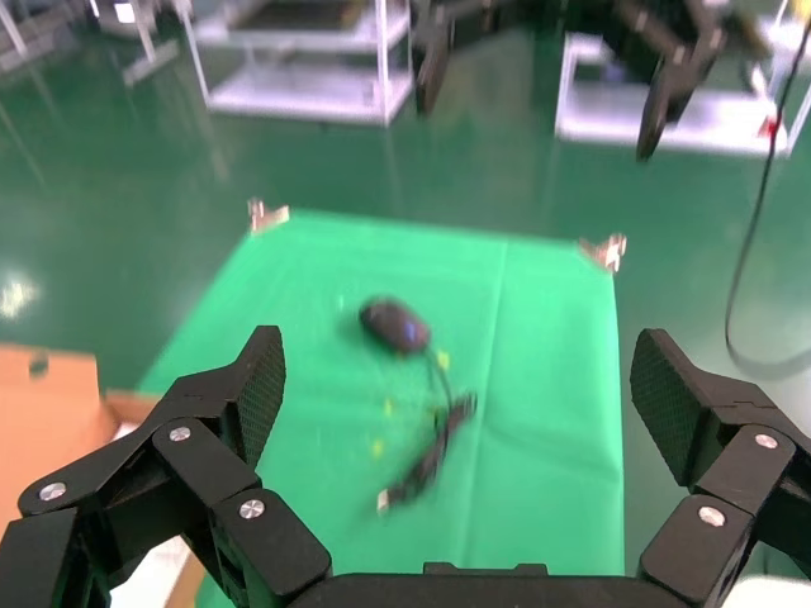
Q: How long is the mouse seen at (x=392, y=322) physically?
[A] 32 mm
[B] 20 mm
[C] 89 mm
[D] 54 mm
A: C
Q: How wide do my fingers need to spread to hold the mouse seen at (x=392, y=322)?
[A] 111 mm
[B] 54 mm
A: B
